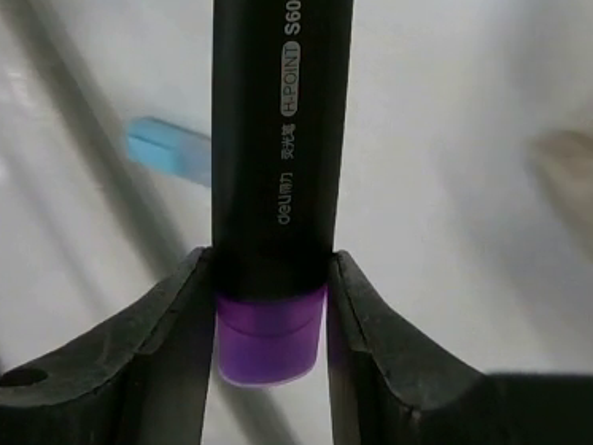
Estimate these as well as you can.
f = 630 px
Input: how far apart point x=441, y=331 and point x=159, y=264
[centimetres]
Output: 20.8
Input: I wonder if point x=229, y=391 is further away from the camera than point x=379, y=178. Yes or no?
Output: yes
Input: Point x=441, y=331 or point x=150, y=412: which one is farther away from the camera?
Output: point x=441, y=331
Input: What's the spatial distance between point x=379, y=178 and point x=415, y=180 (centimetres)?
Output: 1.6
